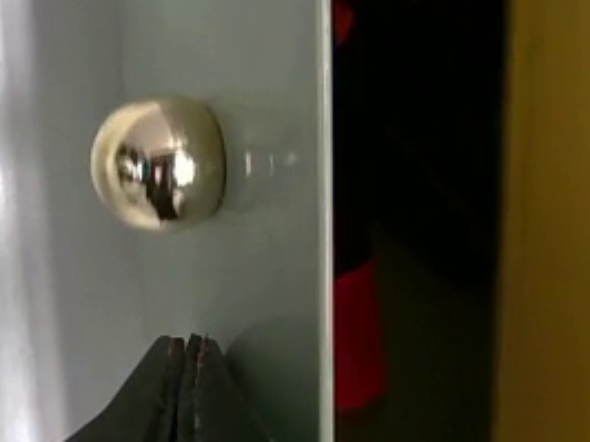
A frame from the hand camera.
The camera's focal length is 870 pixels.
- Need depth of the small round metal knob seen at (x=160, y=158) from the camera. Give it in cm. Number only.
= 13.3
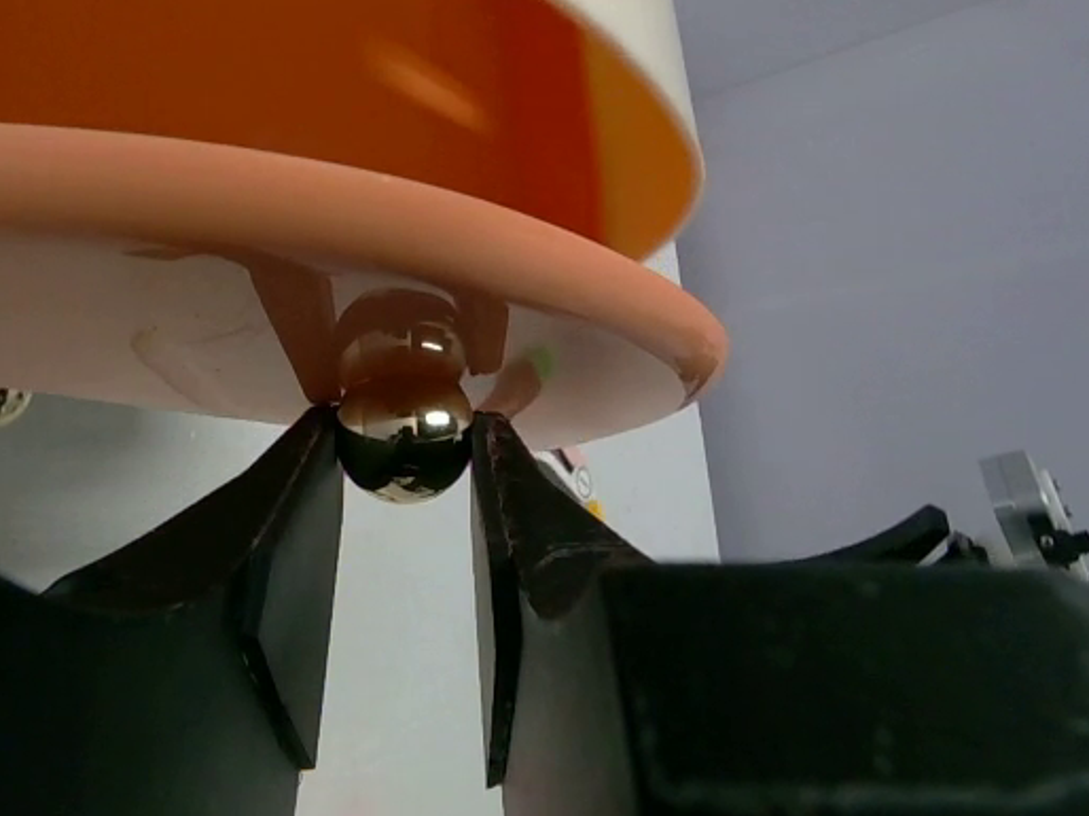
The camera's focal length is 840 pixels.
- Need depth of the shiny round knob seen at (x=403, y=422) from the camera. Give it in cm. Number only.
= 12.8
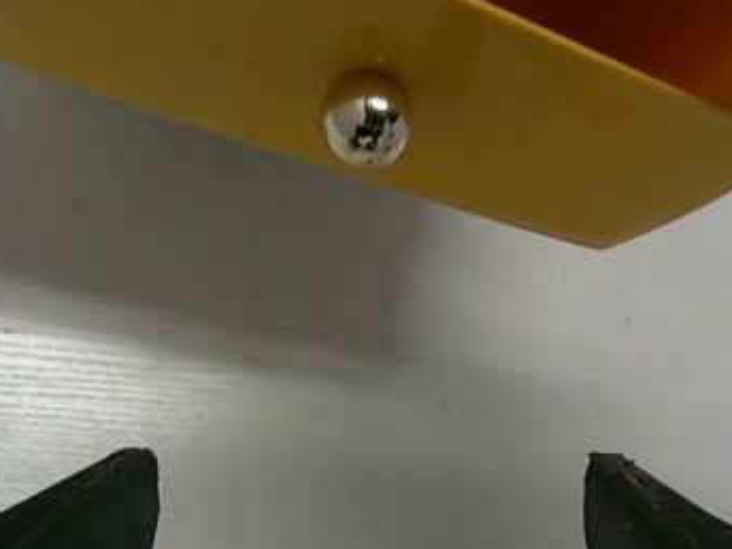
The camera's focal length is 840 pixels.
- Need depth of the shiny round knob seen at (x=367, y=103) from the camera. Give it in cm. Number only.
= 19.6
